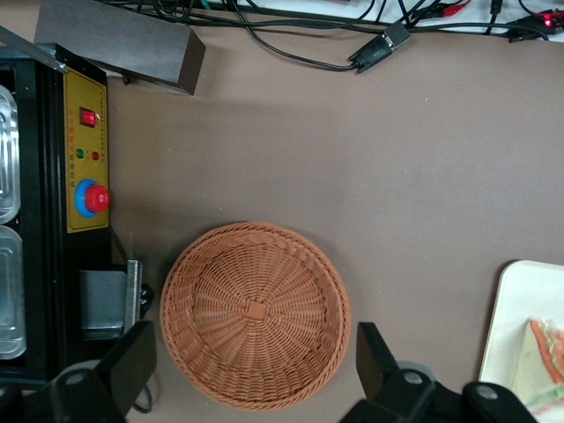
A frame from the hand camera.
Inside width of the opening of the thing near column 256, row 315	273 mm
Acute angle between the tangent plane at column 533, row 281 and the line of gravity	89 degrees
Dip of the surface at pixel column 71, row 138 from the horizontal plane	90 degrees
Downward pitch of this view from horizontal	83 degrees
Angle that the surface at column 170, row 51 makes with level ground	1 degree
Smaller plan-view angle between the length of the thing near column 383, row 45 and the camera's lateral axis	35 degrees
